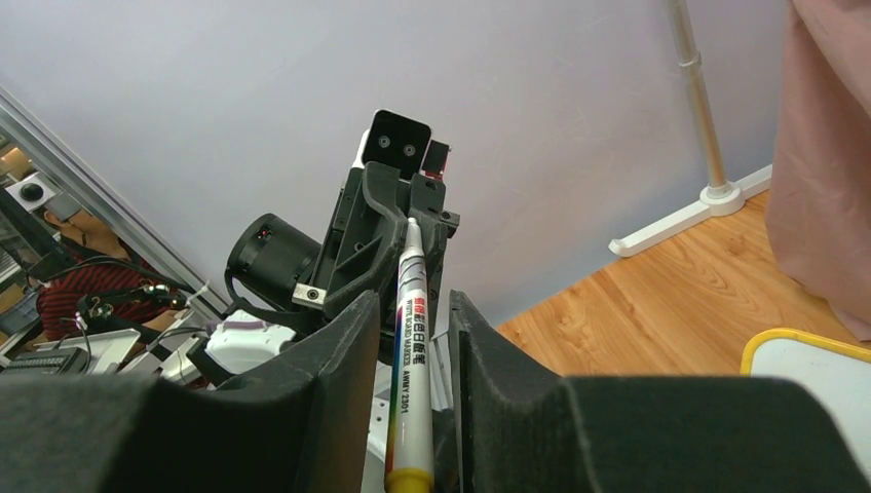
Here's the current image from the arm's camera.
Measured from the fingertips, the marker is 4.6cm away.
